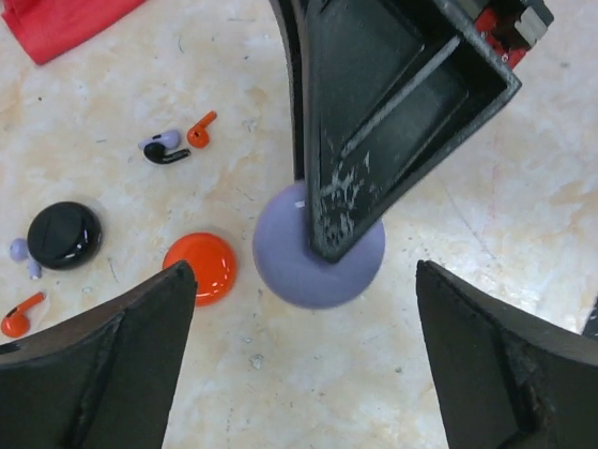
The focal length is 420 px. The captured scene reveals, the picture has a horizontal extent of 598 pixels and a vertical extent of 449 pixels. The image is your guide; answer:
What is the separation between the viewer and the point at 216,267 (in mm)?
270

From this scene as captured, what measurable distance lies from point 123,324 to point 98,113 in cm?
29.1

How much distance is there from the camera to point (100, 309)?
0.102 metres

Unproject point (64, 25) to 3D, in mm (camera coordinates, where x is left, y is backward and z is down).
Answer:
(199, -350, -169)

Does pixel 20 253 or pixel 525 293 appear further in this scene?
pixel 20 253

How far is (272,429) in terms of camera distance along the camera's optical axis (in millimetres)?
258

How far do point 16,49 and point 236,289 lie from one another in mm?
290

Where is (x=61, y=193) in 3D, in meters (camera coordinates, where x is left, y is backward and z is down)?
(0.179, -0.314, -0.023)

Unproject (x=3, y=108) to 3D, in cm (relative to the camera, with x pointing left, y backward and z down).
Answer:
(24.2, -34.0, -9.5)

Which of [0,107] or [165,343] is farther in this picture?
[0,107]

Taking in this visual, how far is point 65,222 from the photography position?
0.938 ft

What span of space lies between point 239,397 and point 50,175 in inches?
8.61

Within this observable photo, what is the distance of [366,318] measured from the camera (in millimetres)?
273

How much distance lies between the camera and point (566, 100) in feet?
1.009

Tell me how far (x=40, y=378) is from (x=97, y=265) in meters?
0.253

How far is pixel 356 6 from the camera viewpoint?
0.392 feet

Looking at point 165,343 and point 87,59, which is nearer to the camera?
point 165,343

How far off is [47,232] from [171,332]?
20.9cm

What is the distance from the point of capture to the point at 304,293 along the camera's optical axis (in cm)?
15.0

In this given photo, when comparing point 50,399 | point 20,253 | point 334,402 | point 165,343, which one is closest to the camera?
point 50,399

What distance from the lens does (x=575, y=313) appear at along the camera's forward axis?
0.868 feet

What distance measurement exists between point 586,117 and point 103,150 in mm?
365

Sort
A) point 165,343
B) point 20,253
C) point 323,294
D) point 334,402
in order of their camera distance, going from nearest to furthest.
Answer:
point 165,343 → point 323,294 → point 334,402 → point 20,253
